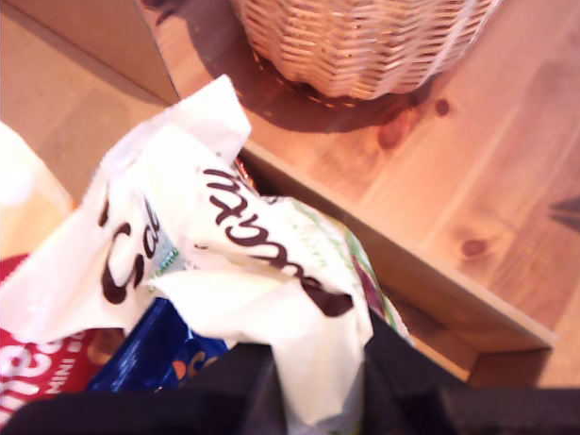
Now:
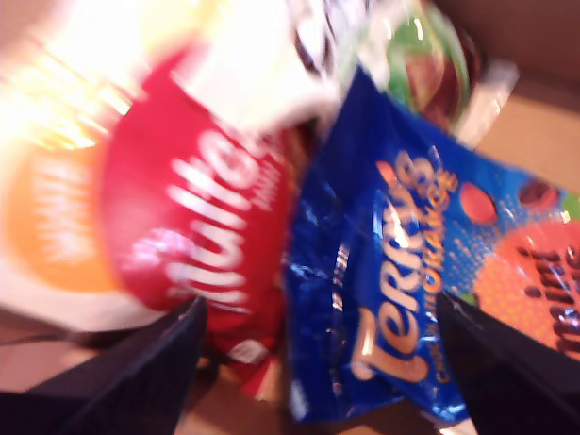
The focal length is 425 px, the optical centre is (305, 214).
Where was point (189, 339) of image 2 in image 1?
on the gripper
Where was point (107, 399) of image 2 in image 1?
on the gripper
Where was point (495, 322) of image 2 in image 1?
on the gripper
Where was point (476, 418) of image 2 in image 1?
on the gripper
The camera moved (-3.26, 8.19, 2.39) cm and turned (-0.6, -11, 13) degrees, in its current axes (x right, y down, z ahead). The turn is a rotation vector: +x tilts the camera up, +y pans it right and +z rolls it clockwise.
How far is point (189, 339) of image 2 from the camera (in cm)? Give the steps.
In image 1: it moves with the camera, so can't triangulate
Depth by eye ≈ 11.7 cm
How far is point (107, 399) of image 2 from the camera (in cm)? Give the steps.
In image 1: it moves with the camera, so can't triangulate
Depth by eye ≈ 8.2 cm
